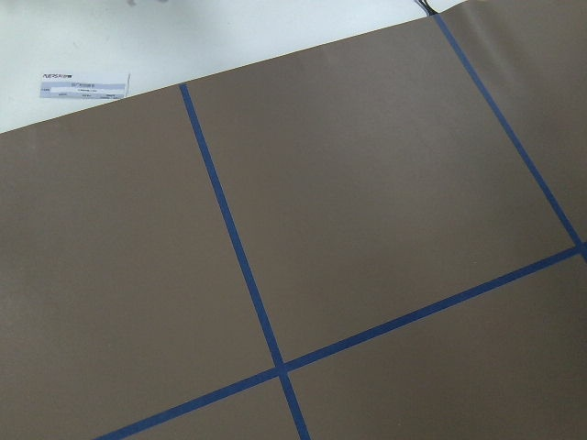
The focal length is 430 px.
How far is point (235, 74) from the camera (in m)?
0.601
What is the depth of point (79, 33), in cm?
73.6
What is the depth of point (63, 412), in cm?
44.6
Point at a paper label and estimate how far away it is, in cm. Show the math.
Pixel: (70, 84)
Edge pixels: (41, 84), (127, 86)
Size in pixels = sqrt((127 - 41)^2 + (86 - 84)^2) = 86 px
Physical size: about 14.0 cm
Depth = focal length * physical size / size in pixels = 430 * 14.0 / 86 = 70.0 cm
